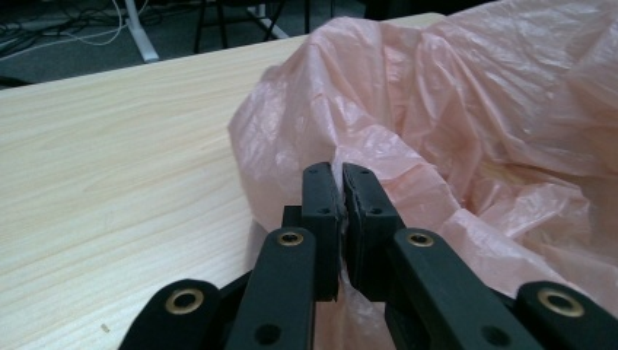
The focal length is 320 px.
Seen from the camera, which is farther off, the spot at column 86, row 321 or the spot at column 229, row 238?
=> The spot at column 229, row 238
Seen from the camera, which is farther off, the spot at column 368, row 229 or the spot at column 79, row 315?
=> The spot at column 79, row 315
Seen from the camera, which is farther off, the spot at column 404, row 253 or the spot at column 28, row 140?
=> The spot at column 28, row 140
Depth estimate for the spot at column 197, row 47, please. Measure in inches.
=> 64.8 inches
